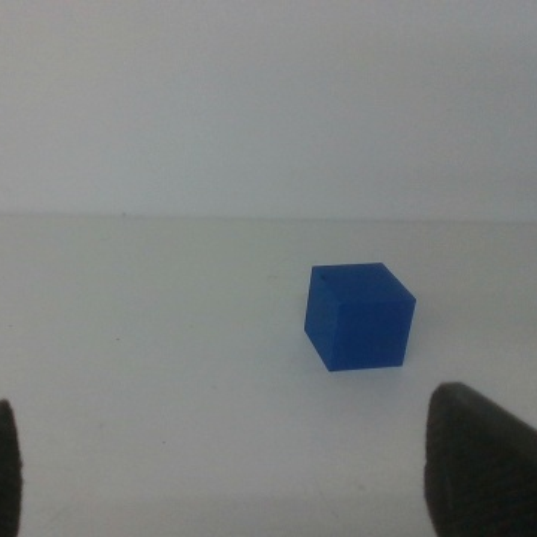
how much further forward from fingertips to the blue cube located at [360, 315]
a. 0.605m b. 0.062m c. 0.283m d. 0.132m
c
